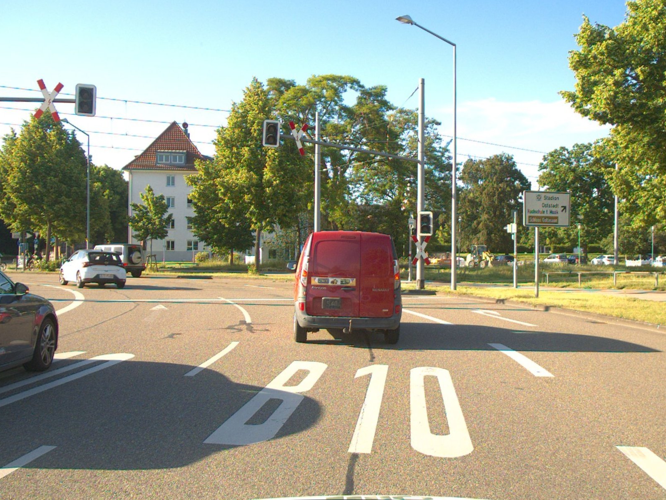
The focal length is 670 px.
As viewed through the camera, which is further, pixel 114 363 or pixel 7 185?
pixel 7 185

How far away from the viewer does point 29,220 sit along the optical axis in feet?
175

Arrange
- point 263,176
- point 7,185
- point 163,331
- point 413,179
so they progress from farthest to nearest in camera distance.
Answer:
1. point 413,179
2. point 7,185
3. point 263,176
4. point 163,331

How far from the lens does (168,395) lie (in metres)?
6.89

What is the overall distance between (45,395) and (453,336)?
286 inches

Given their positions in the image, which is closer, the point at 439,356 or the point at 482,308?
the point at 439,356

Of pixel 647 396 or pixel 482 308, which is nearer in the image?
pixel 647 396

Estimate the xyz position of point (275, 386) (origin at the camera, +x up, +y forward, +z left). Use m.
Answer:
(-1.42, 7.41, 0.63)

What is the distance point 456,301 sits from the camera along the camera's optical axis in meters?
21.4

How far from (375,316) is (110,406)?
4.74m

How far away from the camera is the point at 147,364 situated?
858 centimetres

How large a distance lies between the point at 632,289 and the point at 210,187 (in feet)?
86.0

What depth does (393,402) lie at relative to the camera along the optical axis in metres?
6.75

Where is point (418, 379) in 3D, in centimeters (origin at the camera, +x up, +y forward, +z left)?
(-147, 801, -102)

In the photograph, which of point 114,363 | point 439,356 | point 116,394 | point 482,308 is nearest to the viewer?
point 116,394

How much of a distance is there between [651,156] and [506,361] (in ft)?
38.6

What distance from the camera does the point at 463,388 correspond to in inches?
293

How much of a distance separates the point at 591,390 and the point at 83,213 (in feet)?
158

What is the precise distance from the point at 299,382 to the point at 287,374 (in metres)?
0.51

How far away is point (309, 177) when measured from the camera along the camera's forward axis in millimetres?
44273

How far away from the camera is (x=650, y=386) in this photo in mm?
7775

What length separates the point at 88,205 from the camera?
161 feet

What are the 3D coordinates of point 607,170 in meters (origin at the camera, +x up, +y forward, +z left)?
(3.61, 31.83, -13.12)
